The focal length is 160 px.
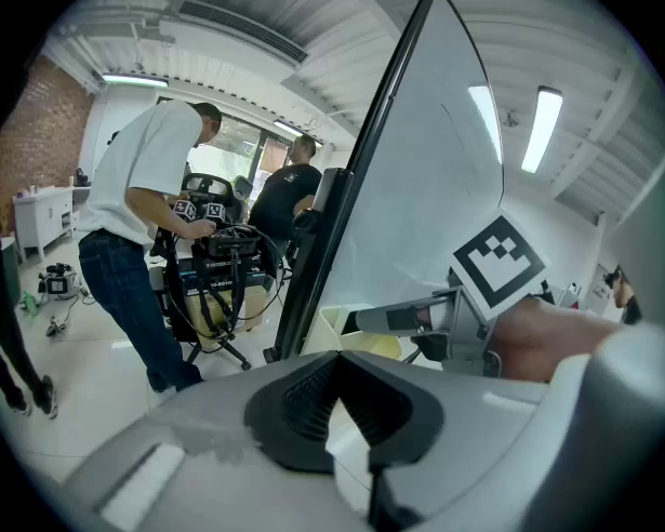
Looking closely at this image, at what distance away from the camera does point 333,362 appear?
92mm

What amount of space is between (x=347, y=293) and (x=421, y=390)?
0.203 metres

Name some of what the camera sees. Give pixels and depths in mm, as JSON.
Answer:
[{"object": "box", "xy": [386, 345], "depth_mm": 245}]

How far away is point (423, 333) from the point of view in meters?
0.124

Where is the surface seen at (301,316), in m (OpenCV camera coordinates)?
(-0.043, 0.069, 0.217)

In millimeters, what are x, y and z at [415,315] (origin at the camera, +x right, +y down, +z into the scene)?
(71, 42, 127)

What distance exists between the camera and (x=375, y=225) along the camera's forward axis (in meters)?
0.223

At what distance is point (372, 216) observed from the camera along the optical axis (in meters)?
0.211

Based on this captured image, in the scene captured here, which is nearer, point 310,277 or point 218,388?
point 218,388

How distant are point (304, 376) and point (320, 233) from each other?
0.471 feet

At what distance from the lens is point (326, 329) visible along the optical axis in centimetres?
21.7

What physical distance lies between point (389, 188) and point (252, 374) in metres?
0.244

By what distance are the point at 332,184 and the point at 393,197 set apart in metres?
0.105

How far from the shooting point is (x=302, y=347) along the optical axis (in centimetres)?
24.9

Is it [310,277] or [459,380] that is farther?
[310,277]

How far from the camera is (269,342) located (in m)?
1.295

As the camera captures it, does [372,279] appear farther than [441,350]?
Yes

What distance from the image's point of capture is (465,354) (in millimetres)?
106
